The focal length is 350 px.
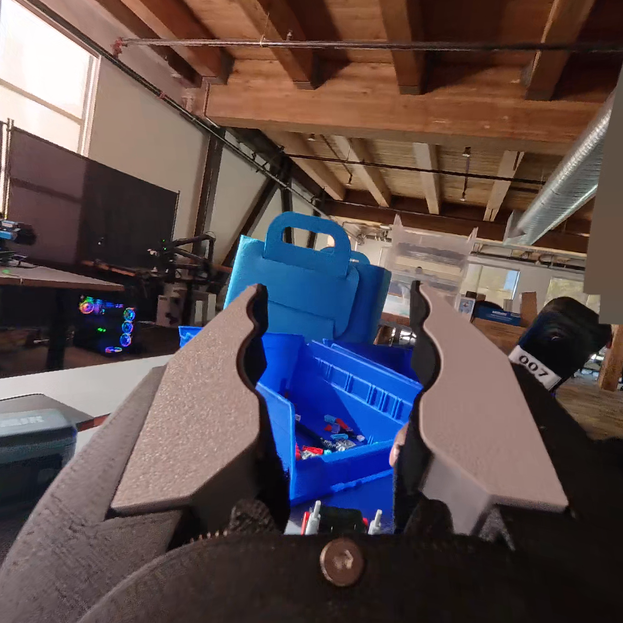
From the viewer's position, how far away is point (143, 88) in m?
4.361

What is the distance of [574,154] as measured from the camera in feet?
9.875

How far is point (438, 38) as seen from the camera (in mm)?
3261

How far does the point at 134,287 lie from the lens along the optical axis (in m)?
3.474

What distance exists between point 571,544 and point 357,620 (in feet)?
0.118

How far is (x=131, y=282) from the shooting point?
3.539m

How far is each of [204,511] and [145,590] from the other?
0.054 ft

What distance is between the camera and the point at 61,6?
349.5cm

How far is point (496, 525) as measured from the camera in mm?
56

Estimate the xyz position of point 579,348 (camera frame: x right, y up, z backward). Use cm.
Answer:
(18.9, -2.6, -23.1)

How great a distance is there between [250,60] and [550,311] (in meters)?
5.336

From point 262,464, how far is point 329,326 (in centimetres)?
62.9

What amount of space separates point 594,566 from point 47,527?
0.087 meters

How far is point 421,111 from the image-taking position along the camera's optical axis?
3746 millimetres

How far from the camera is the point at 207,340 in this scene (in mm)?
104

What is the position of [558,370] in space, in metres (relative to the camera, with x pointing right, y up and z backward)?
(0.188, -0.045, -0.251)

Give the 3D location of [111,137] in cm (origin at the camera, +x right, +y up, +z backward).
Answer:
(-214.4, 187.3, -413.4)
